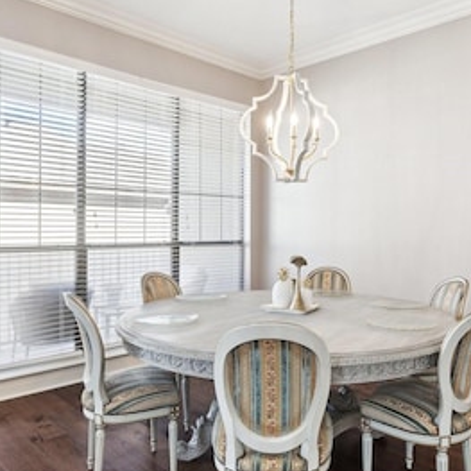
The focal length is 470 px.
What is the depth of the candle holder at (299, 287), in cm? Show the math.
Edges: (299, 255), (300, 313)
Physical span ~ 30.8 cm
Span in the image = sqrt((300 - 299)**2 + (313 - 255)**2) = 58 px
Depth = focal length * physical span / span in the image = 470 * 30.8 / 58 = 249.6 cm
